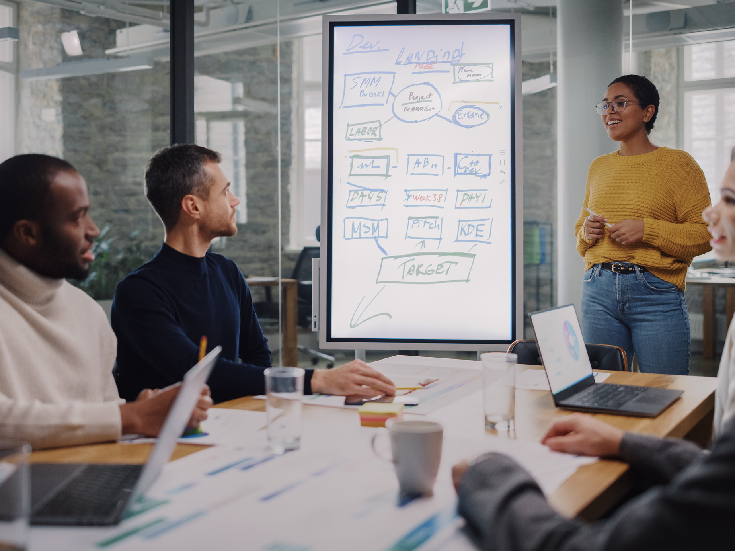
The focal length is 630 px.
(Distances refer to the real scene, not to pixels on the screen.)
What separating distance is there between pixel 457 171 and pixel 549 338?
868mm

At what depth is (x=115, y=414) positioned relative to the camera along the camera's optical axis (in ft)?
3.70

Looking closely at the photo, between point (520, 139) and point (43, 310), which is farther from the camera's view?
point (520, 139)

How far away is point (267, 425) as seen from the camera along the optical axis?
1108 millimetres

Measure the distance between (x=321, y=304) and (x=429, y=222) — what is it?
1.51ft

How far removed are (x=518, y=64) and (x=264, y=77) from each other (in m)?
3.53

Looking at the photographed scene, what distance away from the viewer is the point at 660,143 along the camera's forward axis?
3.99 m

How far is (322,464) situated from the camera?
1.02 m

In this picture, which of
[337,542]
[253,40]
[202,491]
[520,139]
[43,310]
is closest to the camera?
[337,542]

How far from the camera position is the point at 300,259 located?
5153 millimetres

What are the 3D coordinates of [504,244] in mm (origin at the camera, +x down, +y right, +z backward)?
(-104, 460, -2119)

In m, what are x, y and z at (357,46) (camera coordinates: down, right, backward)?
(-0.79, -0.04, -2.17)

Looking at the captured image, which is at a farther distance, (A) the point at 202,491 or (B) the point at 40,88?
(B) the point at 40,88

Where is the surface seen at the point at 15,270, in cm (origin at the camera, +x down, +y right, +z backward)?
(-1, -70, -125)

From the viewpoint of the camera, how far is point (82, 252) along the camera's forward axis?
1362mm

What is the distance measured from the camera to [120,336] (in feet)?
5.63

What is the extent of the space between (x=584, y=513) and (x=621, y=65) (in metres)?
3.52

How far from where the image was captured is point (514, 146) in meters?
2.11

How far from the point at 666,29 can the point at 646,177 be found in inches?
74.9

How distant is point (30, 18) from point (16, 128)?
802 millimetres

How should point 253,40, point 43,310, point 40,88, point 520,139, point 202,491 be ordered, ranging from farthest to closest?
point 253,40, point 40,88, point 520,139, point 43,310, point 202,491

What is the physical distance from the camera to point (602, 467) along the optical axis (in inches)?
39.9

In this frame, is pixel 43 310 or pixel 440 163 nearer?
pixel 43 310
